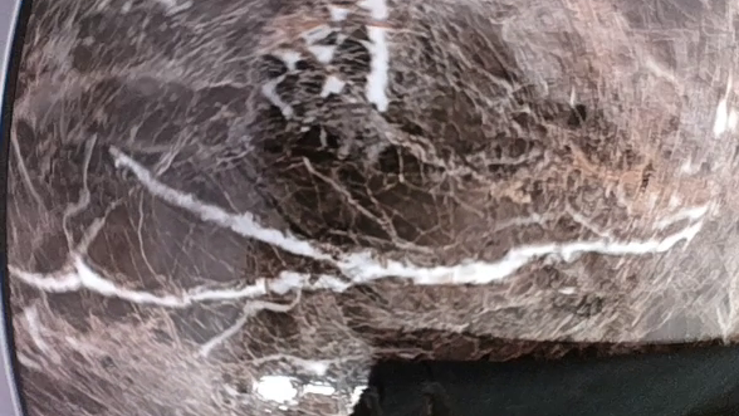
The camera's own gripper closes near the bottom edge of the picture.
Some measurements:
(1) The black garment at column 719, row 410 — how much sideways and how much up or down to line up?
Solution: right 0.17 metres and down 0.09 metres
(2) How deep is the black garment relative to the fingertips, in the gripper's pointing direction?
Solution: ~0.03 metres
